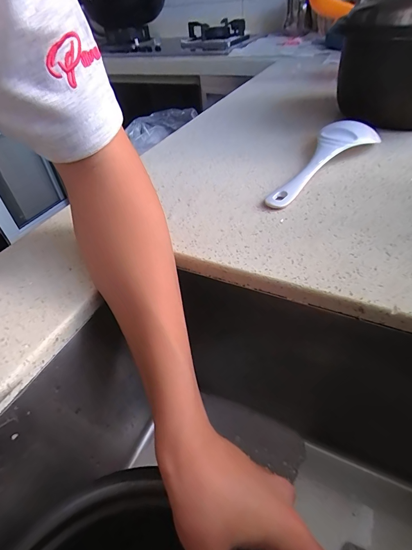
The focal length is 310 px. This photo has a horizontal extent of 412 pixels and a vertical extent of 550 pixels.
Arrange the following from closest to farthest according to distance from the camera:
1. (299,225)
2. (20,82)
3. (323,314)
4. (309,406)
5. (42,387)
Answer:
(20,82)
(42,387)
(299,225)
(323,314)
(309,406)

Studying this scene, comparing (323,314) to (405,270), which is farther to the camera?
(323,314)

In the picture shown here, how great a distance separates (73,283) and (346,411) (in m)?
0.498

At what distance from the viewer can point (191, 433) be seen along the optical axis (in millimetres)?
206

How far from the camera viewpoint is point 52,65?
18.5 centimetres

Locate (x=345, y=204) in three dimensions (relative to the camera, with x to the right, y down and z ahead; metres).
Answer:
(0.137, -0.069, 0.309)

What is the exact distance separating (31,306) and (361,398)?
1.637ft

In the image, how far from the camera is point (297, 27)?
107.4cm

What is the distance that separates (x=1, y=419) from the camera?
19.6cm

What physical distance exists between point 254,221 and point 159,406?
182mm

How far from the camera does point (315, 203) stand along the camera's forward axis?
316mm

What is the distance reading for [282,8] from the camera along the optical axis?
3.675 feet

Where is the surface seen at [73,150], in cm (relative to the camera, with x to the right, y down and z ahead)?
(-9.0, -8.4, 21.2)

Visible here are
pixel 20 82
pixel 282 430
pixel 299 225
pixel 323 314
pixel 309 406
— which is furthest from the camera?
pixel 309 406

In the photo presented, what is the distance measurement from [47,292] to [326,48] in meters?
0.992

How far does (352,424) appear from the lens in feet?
1.740

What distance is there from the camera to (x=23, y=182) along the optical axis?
1.610 meters

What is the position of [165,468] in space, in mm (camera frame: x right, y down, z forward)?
(-26, 123, 200)

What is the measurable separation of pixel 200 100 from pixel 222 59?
5.32 inches

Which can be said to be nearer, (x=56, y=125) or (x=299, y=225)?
(x=56, y=125)

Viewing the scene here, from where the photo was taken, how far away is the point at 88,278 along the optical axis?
0.256 m

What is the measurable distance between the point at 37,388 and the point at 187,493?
0.121 meters

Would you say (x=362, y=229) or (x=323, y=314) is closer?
(x=362, y=229)
